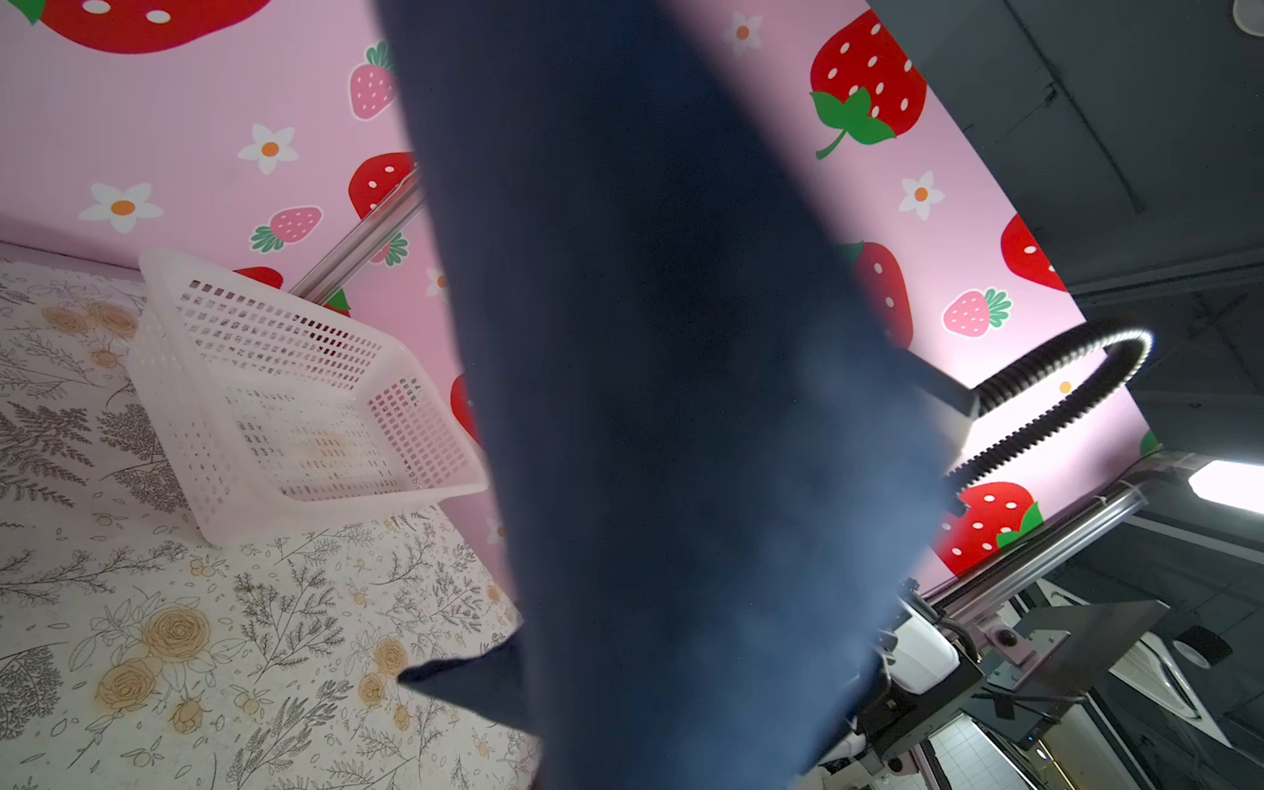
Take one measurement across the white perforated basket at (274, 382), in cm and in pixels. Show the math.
Actual size ~ 30.5 cm
Opposite edges: (160, 443), (391, 337)
Apparent size = sqrt((391 - 160)**2 + (443 - 337)**2) = 254 px
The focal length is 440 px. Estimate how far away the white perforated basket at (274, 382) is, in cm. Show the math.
Distance from the camera = focal length * actual size / apparent size = 440 * 30.5 / 254 = 52.8 cm
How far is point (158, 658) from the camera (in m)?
0.300
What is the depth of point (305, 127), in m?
0.515
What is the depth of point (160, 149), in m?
0.432
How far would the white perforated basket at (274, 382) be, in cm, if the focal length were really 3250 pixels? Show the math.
Distance from the camera = focal length * actual size / apparent size = 3250 * 30.5 / 254 = 390.3 cm
